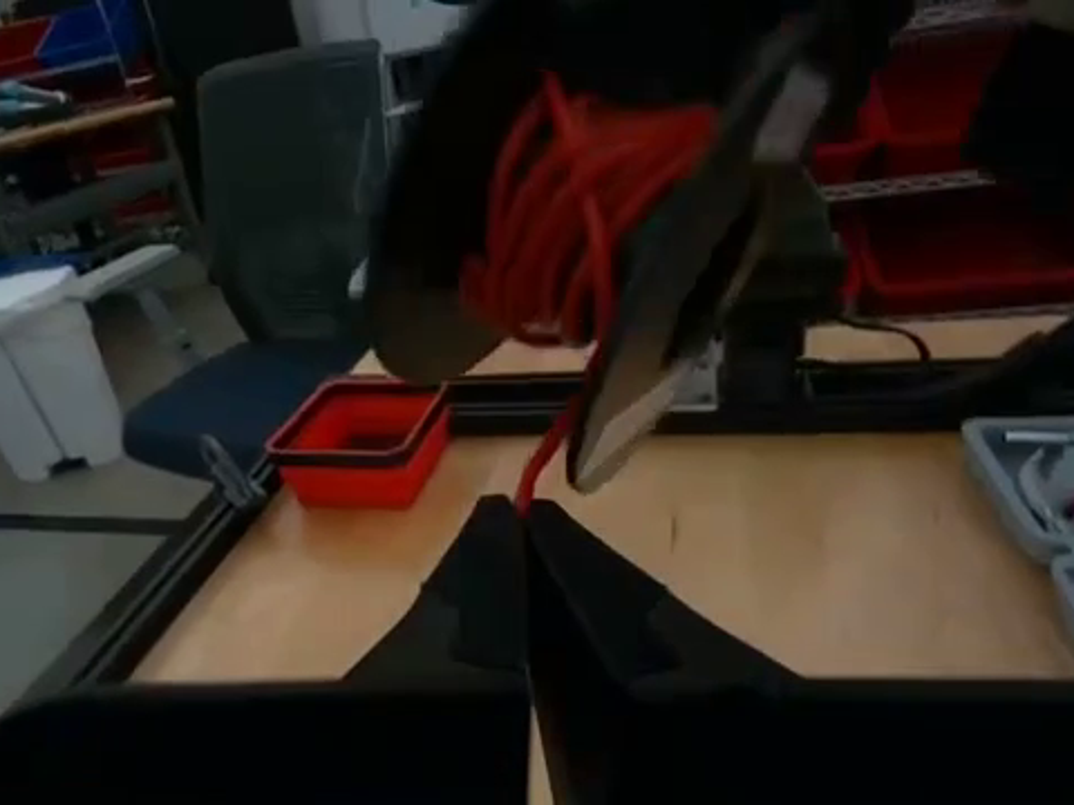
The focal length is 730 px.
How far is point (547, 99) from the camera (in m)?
0.09
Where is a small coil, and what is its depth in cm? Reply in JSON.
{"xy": [553, 202], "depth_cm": 9.3}
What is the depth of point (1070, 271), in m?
1.60
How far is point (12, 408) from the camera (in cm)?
222.9
